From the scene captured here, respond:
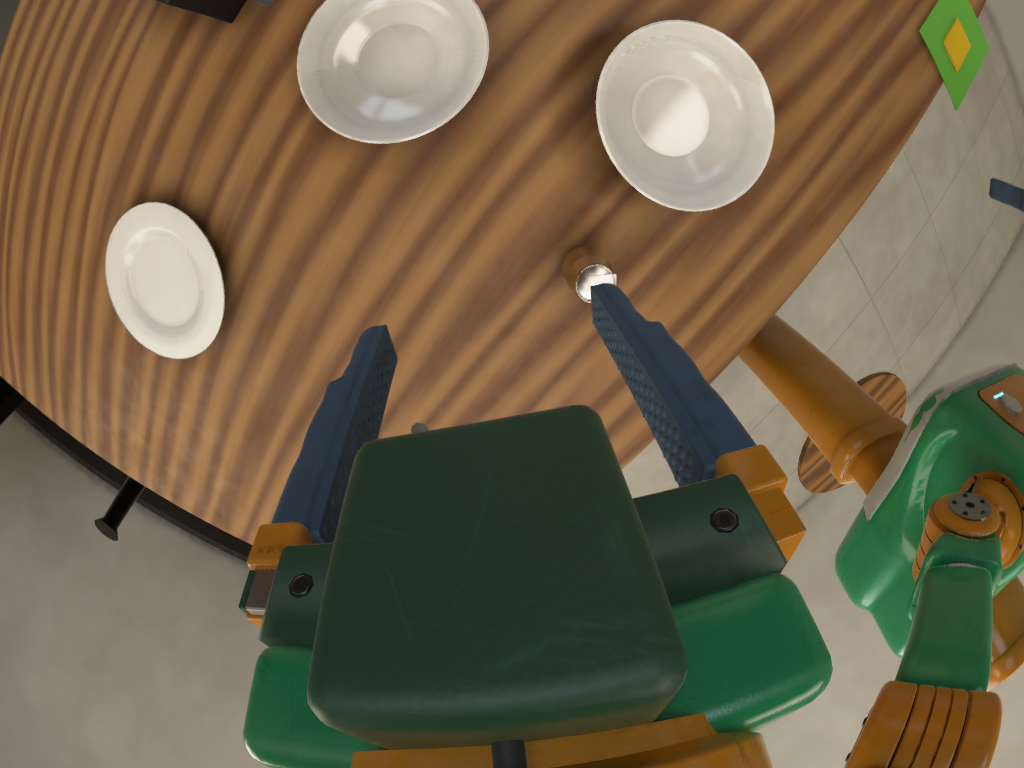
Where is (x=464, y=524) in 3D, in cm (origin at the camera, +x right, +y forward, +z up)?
(-0.4, 3.9, -1.3)

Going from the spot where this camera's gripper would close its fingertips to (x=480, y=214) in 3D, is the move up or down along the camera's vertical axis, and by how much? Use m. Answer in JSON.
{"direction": "up", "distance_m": 0.122}

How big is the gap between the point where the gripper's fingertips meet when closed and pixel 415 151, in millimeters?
234

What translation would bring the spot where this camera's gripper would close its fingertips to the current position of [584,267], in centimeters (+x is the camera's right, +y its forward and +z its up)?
(6.6, 16.0, 6.8)

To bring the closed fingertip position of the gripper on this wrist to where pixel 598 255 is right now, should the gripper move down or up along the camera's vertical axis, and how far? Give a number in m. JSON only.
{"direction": "up", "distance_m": 0.082}

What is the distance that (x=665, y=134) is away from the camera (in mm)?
307

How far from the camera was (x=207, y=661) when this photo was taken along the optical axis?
4.098 ft

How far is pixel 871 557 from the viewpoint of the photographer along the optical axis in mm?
338

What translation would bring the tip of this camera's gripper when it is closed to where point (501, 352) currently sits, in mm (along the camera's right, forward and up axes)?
(-2, 256, 7)

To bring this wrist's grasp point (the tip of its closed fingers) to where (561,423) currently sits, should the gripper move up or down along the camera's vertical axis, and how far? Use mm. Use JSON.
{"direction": "down", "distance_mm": 29}

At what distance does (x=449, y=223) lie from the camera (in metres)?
0.349

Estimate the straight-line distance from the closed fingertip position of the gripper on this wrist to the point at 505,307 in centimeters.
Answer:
23.5

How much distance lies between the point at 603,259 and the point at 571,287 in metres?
0.036

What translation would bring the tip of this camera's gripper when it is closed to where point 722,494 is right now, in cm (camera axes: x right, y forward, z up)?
(4.2, -10.6, -4.2)

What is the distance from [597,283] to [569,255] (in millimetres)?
42

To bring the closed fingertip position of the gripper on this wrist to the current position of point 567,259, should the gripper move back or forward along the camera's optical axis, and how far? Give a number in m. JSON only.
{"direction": "forward", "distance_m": 0.188}

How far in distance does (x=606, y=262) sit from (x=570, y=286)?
1.43 inches

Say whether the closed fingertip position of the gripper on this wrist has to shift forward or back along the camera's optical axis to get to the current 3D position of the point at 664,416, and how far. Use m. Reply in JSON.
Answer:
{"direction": "back", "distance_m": 0.067}

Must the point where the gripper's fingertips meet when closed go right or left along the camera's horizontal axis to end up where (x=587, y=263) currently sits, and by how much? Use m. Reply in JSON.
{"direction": "right", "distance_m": 0.069}

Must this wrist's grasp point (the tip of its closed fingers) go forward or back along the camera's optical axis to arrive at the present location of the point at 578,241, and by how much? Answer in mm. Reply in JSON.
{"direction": "forward", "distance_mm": 199}
